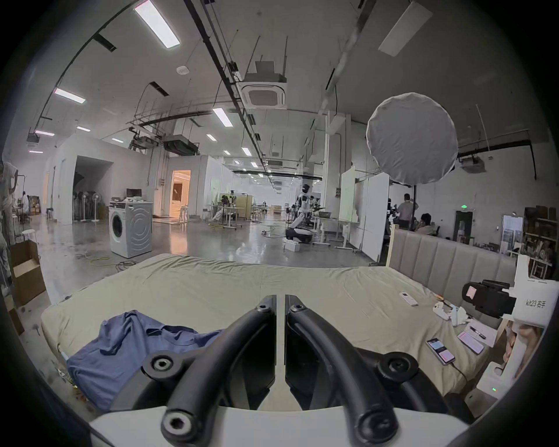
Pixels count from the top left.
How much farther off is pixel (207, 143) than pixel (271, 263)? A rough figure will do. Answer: 16 feet
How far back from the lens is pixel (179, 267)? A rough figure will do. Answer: 3 feet
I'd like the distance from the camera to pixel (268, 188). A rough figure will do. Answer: 26 feet
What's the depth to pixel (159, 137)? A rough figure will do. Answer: 18 feet
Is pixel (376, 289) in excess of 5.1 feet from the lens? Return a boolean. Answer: false
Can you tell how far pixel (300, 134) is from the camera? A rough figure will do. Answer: 26 feet
